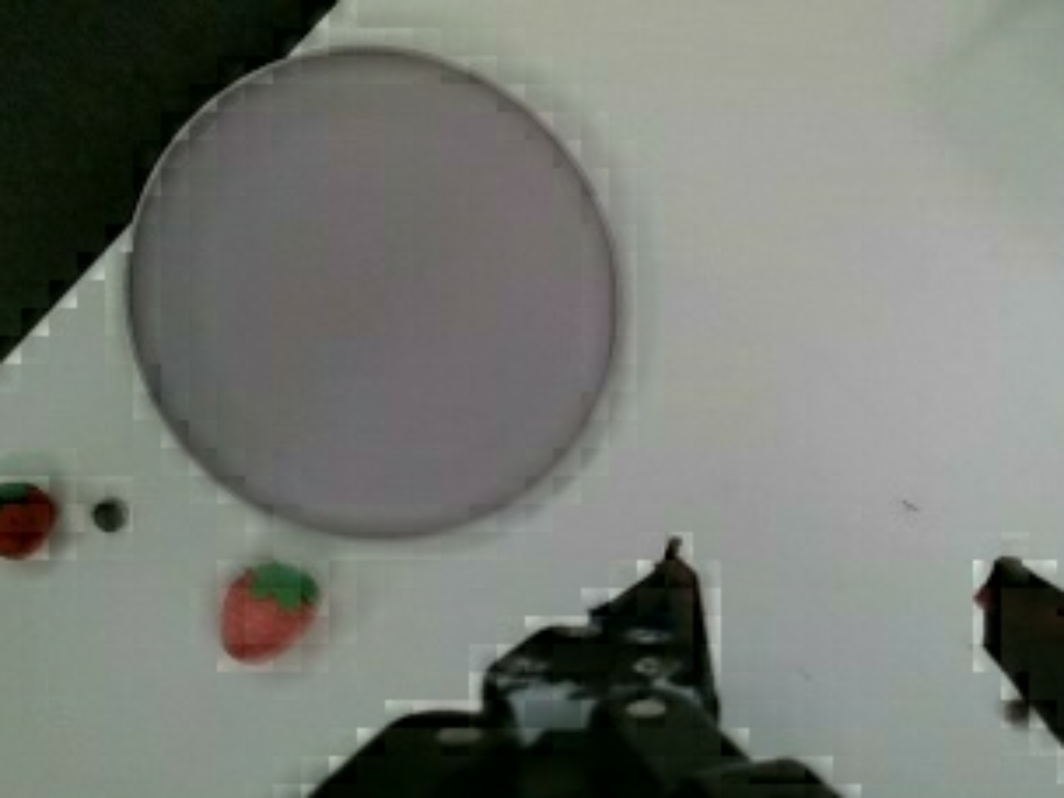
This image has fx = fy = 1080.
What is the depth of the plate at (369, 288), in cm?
52.7
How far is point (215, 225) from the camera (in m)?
0.518
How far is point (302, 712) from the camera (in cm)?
54.7
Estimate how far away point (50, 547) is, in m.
0.544
